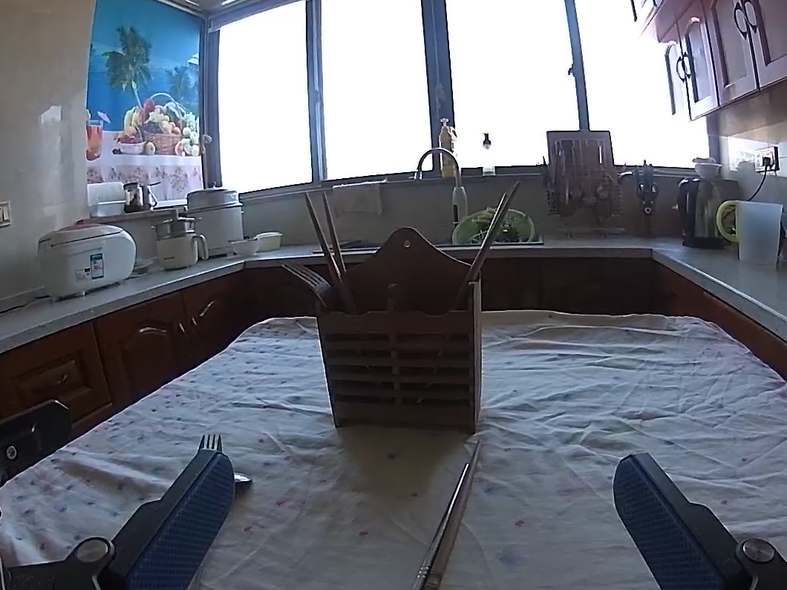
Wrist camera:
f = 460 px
If you stood in front of the camera looking at it, would the kettle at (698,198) be on your right?
No
The rice cooker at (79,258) lands on which side, left or right, if the image is flipped side-to-side?
Right
Would the test x < width / 2 evaluate to true for the kettle?
No
Suppose the robot wants the rice cooker dead centre in its view. Should it rotate the camera right or left?
Left
